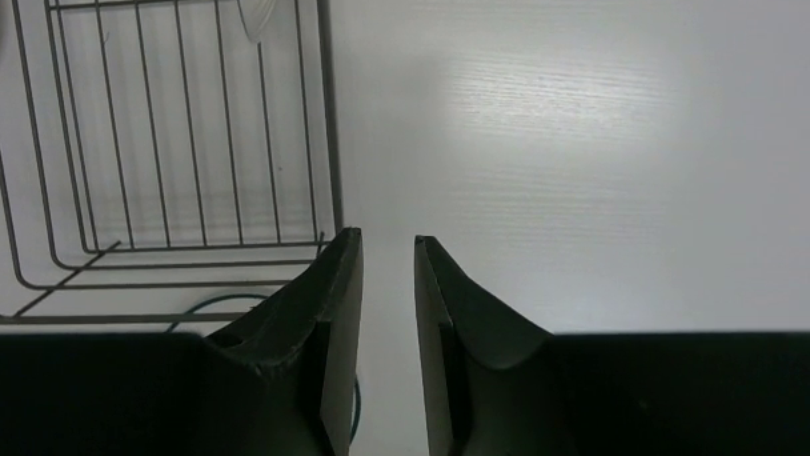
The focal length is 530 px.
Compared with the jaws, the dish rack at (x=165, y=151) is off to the left.
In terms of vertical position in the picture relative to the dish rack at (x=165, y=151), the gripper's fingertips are further down.
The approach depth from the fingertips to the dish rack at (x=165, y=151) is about 8.1 in.
